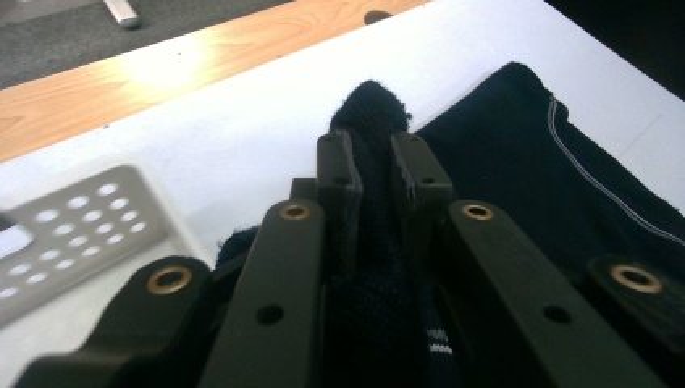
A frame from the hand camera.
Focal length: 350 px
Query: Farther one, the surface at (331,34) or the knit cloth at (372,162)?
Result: The surface at (331,34)
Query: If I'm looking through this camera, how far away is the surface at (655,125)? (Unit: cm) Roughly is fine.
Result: 42 cm
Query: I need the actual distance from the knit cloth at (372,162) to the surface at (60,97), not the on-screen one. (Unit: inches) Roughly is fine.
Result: 14 in
